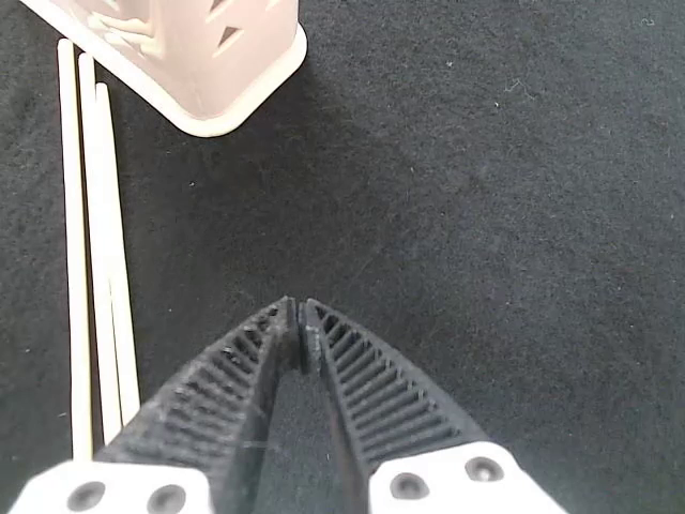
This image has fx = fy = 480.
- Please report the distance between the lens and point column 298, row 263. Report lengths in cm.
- About 19cm.
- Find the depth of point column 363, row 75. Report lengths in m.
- Estimated at 0.21m.
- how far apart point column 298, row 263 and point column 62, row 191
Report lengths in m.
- Around 0.10m.
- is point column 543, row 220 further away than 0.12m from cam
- yes
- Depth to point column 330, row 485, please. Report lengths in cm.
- The camera is 17cm from point column 330, row 485.
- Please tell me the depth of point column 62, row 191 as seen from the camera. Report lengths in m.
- It's roughly 0.19m from the lens.
